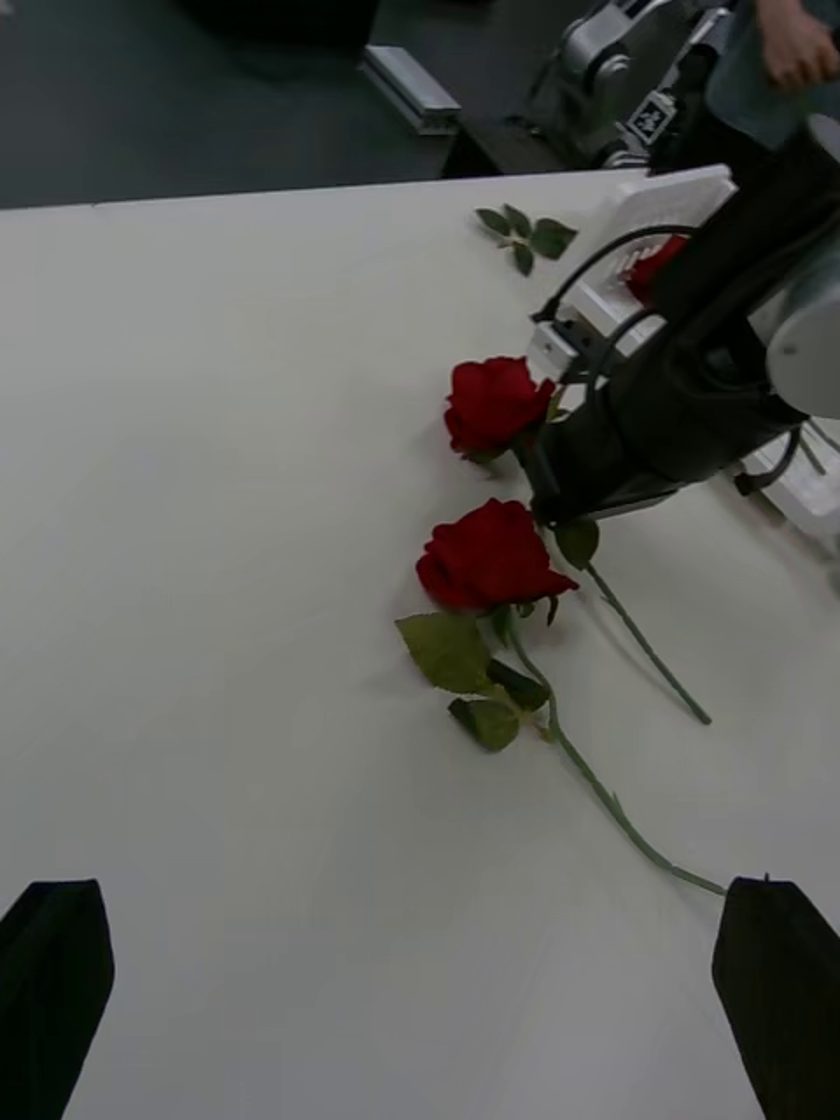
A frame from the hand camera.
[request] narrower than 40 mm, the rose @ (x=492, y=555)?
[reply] nope
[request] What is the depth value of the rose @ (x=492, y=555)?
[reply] The camera is 16.3 in from the rose @ (x=492, y=555).
